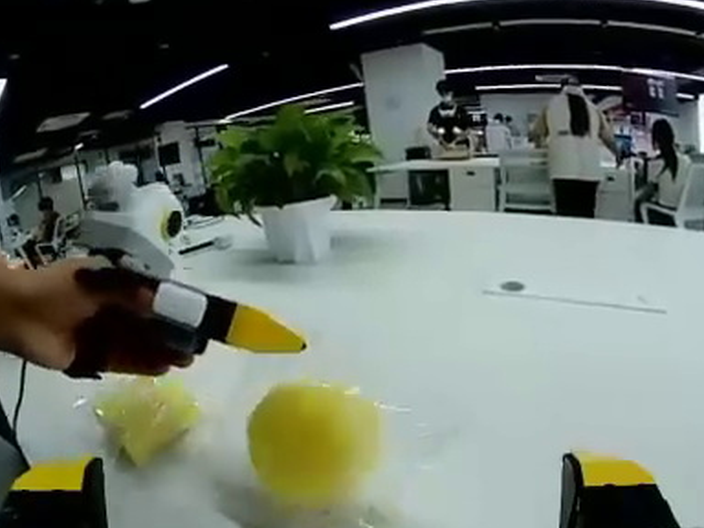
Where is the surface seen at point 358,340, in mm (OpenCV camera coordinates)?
(8, 93, 469)

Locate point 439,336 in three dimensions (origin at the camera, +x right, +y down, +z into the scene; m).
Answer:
(0.106, 0.086, 0.454)

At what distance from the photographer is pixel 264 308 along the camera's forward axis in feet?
1.978

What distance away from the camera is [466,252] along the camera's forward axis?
0.771m

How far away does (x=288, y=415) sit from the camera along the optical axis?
0.696ft

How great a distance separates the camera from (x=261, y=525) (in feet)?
0.713

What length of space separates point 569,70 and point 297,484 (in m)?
6.634

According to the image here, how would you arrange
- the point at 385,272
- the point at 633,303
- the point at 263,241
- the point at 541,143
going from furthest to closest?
the point at 541,143
the point at 263,241
the point at 385,272
the point at 633,303

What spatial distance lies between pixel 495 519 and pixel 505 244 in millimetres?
675

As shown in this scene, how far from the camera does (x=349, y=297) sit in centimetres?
60.8

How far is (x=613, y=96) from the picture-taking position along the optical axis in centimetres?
464.6

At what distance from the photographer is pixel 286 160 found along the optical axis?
27.64 inches

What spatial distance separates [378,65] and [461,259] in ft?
17.646

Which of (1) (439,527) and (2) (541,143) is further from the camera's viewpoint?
(2) (541,143)

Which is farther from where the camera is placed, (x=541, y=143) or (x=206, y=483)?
(x=541, y=143)

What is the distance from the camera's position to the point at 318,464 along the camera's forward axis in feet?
0.662

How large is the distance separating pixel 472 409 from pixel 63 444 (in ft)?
1.381

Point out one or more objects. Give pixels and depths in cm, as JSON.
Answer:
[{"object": "round yellow silicone block", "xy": [314, 442], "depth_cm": 20.4}, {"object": "white table", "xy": [624, 373], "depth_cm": 31.4}, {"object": "squarer yellow block", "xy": [151, 415], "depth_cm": 29.5}, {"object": "potted plant", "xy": [290, 162], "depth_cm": 70.1}, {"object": "small round disc", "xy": [510, 286], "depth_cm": 57.0}]
